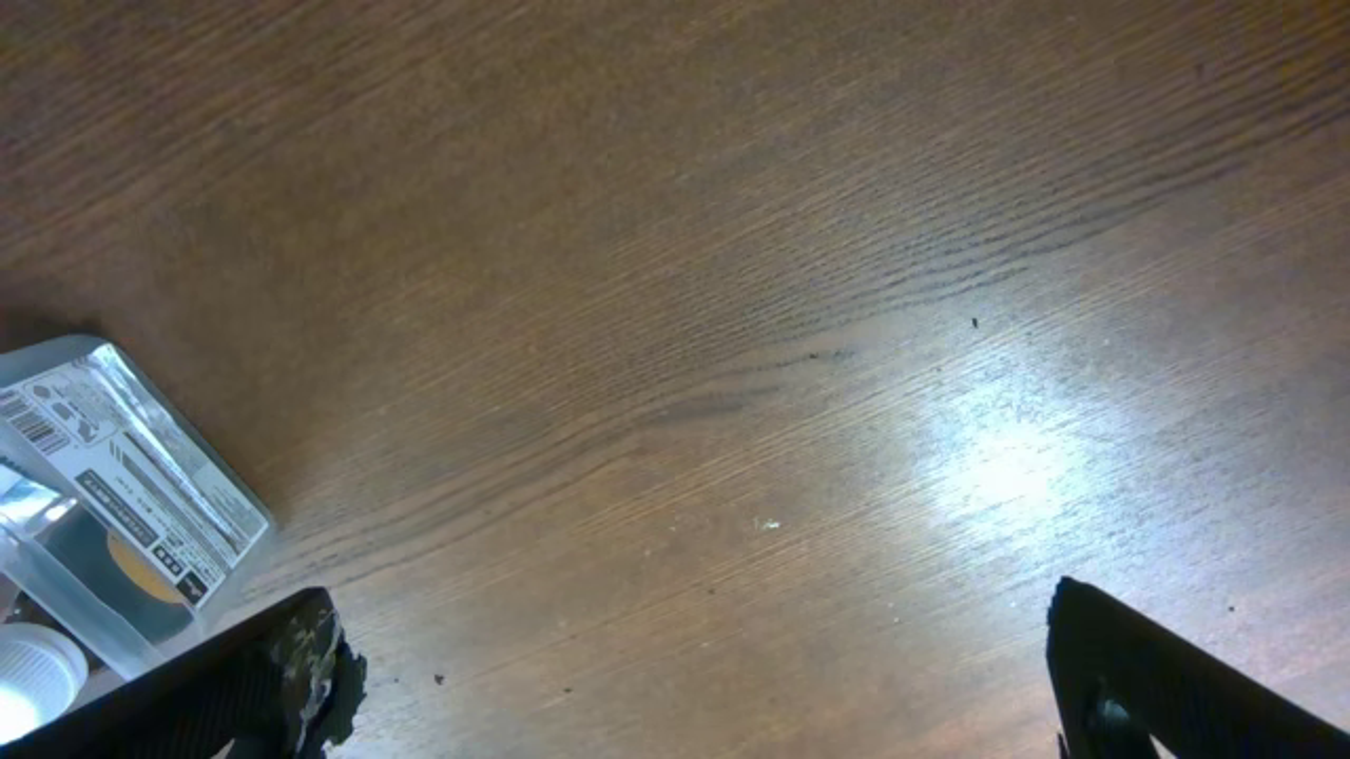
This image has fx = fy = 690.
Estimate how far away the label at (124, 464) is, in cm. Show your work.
Actual span ≈ 8.9 cm
Endpoints: (41, 373), (225, 574)
Span in pixels = √((225 - 41)² + (574 - 373)²) = 273 px
Depth = focal length × actual span / span in pixels = 690 × 8.9 / 273 = 22.5 cm
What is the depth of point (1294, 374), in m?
0.302
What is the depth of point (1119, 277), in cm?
28.1
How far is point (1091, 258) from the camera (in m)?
0.277
